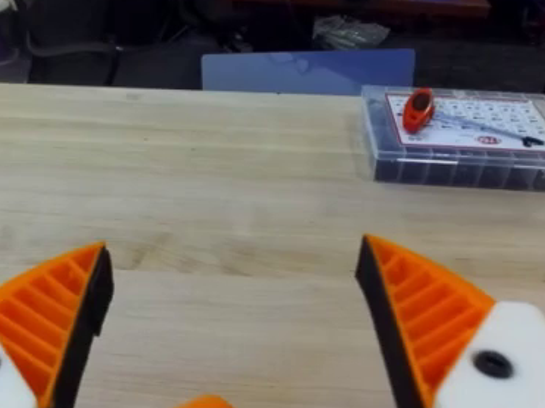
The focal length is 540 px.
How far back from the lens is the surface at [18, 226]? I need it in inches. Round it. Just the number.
17
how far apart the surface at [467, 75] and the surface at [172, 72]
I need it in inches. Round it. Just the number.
78
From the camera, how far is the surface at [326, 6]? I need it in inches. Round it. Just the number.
54
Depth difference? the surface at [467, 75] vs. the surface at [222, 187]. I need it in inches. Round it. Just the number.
99
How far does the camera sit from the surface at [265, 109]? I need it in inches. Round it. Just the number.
25
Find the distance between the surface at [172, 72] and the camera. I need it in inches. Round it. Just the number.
63
